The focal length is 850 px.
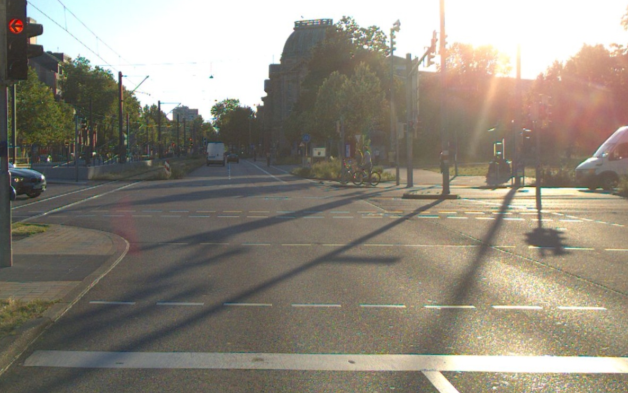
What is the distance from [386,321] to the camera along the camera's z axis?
321 inches

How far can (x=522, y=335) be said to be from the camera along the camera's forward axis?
7.67 m

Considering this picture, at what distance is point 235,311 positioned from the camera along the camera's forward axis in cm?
847

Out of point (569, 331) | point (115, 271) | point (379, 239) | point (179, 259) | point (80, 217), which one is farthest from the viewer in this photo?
point (80, 217)

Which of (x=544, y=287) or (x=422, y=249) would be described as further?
(x=422, y=249)

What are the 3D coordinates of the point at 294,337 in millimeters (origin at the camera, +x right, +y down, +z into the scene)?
(-175, 1144, 7363)

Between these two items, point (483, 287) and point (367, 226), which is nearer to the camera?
point (483, 287)

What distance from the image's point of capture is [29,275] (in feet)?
34.6

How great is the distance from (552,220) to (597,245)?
5.22 m

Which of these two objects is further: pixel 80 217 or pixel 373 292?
pixel 80 217

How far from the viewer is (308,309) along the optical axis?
8.65 metres

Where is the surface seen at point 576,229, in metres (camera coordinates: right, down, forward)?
(5.57, 0.67, 18.70)

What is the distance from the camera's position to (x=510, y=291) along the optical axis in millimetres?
10003

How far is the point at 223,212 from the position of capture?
72.8 ft

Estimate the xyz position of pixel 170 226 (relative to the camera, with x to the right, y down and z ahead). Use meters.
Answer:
(-3.02, 0.60, 17.94)

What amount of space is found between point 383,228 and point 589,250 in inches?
177

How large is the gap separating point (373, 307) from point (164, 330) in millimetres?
2332

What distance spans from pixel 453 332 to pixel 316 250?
21.2 feet

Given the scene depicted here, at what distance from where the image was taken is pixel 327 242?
15.3 metres

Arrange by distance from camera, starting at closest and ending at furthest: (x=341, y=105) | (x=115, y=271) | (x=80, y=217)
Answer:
1. (x=115, y=271)
2. (x=80, y=217)
3. (x=341, y=105)

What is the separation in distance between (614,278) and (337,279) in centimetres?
361

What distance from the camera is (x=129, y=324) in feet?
25.1

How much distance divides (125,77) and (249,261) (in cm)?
5265
